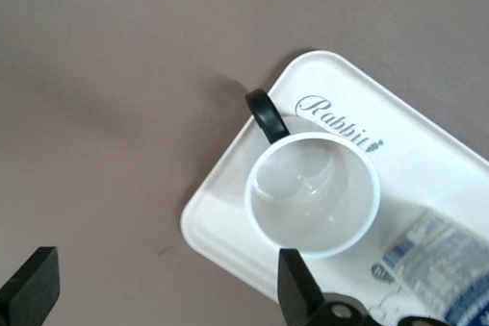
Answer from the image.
Query: tcp to the tray at (218, 223) along the approach axis, how far
[a] 32.8 centimeters
[b] 19.1 centimeters
Result: b
Query: In 3D, how far are the fingertips from the milk at (458, 272)?
[a] 10.6 centimeters
[b] 38.5 centimeters
[c] 16.3 centimeters
[d] 25.1 centimeters
Result: d
Query: Left or right of the claw is the cup at (314, 194)?
[a] left
[b] right
Result: b
Query: In the photo, does the tray at (218, 223) appear to the left of the hand?
[a] Yes
[b] No
Result: b
Query: At what distance from the camera does the cup at (314, 194) appear?
[a] 34.5 centimeters
[b] 16.6 centimeters
Result: a
